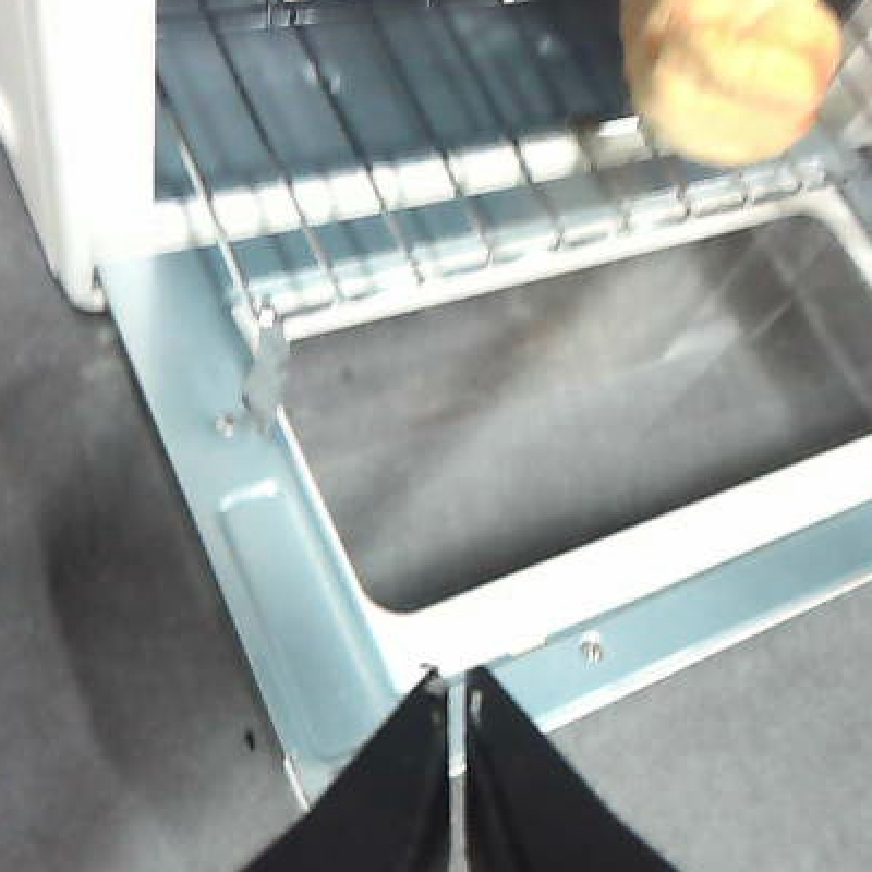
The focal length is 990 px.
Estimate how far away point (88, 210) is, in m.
0.253
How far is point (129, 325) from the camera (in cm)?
27.3
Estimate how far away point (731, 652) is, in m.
0.326
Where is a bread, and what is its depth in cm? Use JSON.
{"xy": [731, 46], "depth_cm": 29.5}
